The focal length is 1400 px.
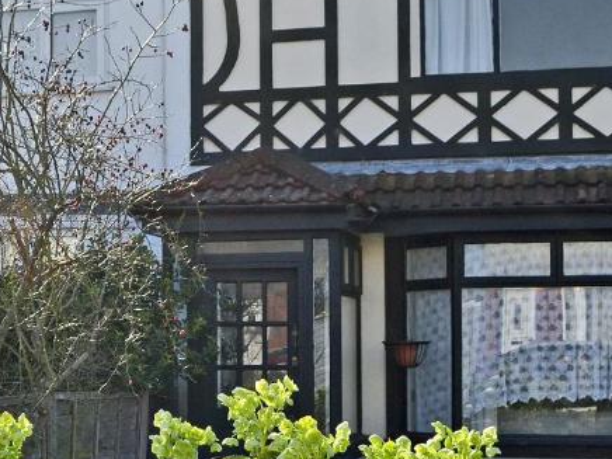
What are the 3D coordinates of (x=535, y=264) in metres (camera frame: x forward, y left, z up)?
(11.87, -1.95, -0.30)

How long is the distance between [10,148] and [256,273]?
178 inches

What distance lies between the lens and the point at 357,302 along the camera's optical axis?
12.4m

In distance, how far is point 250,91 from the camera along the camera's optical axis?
13.0 m

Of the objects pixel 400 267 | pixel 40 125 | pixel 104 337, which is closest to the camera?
pixel 40 125

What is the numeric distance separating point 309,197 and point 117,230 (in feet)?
5.77

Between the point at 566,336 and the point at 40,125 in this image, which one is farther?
the point at 566,336

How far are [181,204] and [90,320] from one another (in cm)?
201

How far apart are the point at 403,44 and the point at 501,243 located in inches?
82.4

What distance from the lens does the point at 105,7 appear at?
532 inches

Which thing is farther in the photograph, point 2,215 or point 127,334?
point 127,334

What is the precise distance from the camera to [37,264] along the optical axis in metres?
7.58

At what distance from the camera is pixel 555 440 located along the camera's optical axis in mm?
11706

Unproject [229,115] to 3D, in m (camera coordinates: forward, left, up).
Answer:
(13.02, 0.71, 1.05)

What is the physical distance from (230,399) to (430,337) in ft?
26.4

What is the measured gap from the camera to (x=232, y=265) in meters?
11.8

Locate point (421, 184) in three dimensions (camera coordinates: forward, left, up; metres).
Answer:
(11.78, -0.97, 0.38)

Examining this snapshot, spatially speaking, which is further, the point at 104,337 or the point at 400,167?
the point at 400,167

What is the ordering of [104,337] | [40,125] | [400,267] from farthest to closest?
[400,267] > [104,337] > [40,125]

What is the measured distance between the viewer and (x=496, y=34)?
493 inches

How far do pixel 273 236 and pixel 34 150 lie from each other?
3.75 metres

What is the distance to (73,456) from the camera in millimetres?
9796

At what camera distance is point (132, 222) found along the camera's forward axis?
1182cm
